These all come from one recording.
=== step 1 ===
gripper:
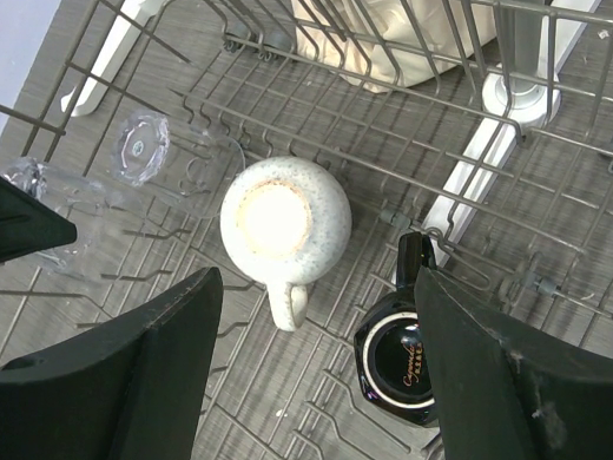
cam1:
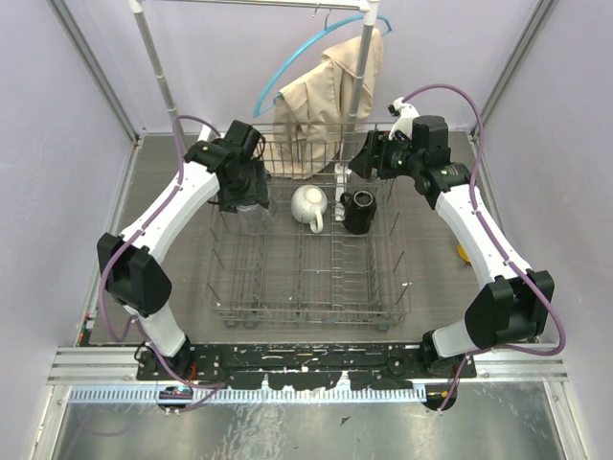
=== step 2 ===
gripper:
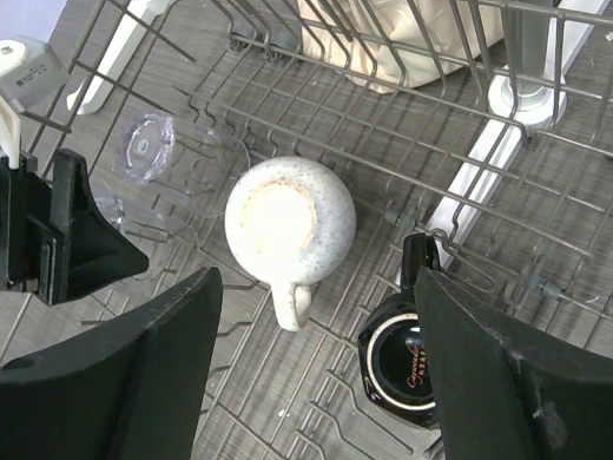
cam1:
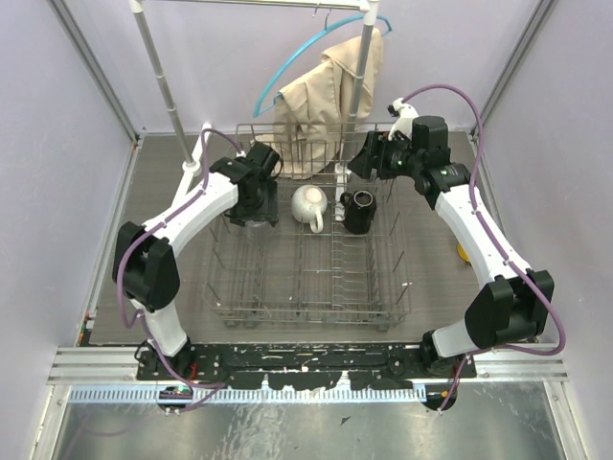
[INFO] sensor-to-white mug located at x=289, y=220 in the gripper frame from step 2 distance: 12.1 inches
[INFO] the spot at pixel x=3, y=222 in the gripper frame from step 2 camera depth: 10.9 inches
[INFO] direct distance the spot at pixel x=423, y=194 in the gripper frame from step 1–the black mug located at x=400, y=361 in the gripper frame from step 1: 7.8 inches
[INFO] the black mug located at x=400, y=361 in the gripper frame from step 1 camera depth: 9.1 inches
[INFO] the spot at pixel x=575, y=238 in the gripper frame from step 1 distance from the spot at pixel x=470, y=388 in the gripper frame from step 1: 11.8 inches
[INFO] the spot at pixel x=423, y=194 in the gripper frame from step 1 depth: 15.6 inches
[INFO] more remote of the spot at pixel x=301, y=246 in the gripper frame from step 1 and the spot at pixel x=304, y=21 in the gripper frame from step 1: the spot at pixel x=304, y=21 in the gripper frame from step 1
